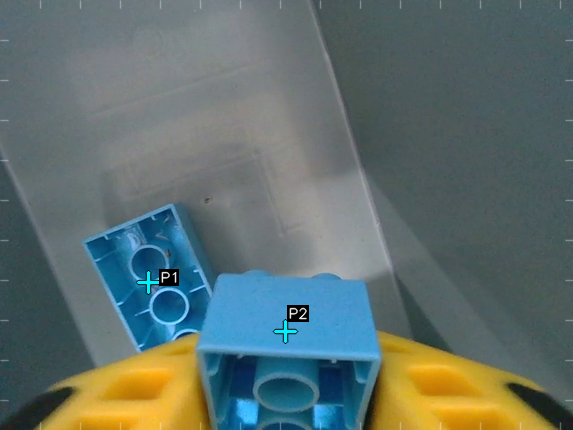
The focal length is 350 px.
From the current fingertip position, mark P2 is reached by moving 0.001 metres to the left, 0.023 metres up and 0.018 metres back.
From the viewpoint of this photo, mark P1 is 0.120 metres away.
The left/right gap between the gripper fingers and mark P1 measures 0.047 metres to the left.
